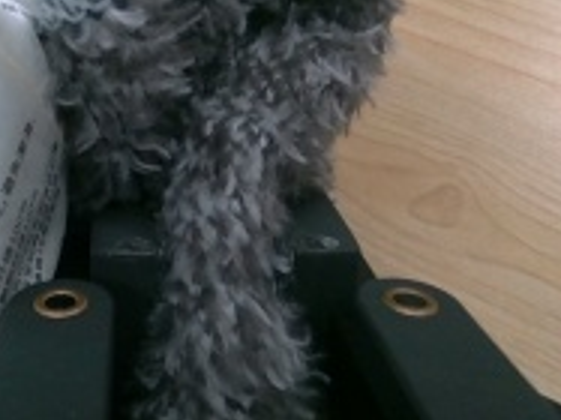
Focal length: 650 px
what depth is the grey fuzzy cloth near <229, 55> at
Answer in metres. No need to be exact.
0.08 metres
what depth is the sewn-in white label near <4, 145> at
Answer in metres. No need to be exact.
0.07 metres
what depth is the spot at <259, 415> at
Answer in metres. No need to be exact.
0.07 metres
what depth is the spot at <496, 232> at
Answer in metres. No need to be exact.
0.18 metres
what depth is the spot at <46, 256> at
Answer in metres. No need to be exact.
0.08 metres
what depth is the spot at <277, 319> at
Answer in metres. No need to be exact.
0.08 metres
